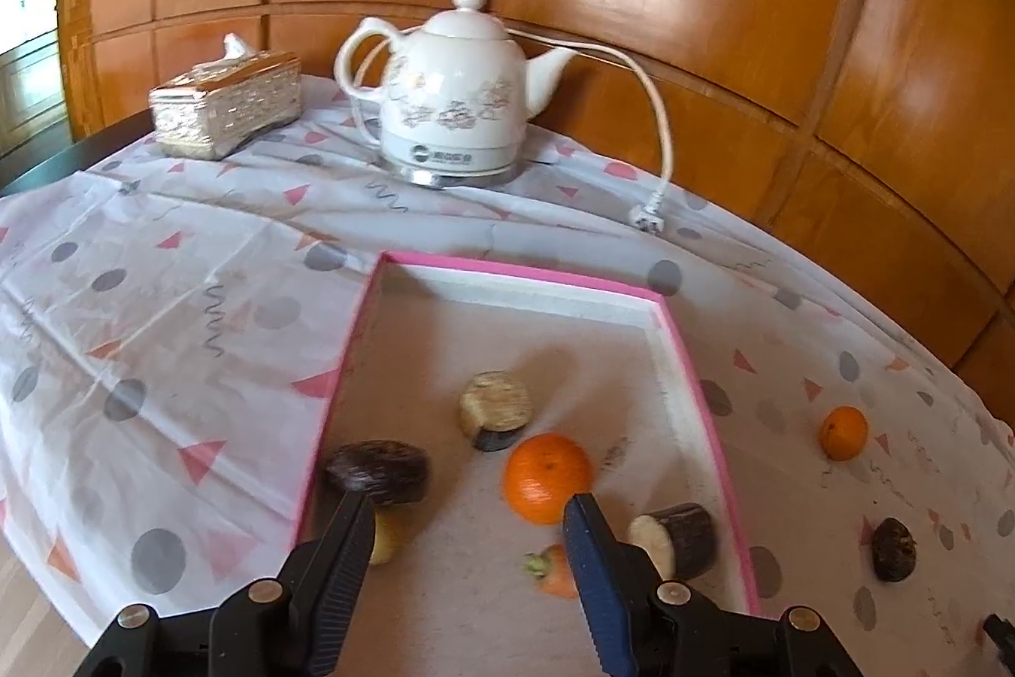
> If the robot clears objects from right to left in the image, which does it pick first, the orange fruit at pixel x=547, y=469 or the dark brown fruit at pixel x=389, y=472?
The orange fruit
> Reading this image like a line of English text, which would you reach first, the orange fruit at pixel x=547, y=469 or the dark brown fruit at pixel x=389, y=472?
The dark brown fruit
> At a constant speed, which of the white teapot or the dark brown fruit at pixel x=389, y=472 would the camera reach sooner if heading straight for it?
The dark brown fruit
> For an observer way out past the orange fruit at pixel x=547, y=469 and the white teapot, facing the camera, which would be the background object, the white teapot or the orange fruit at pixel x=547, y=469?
The orange fruit
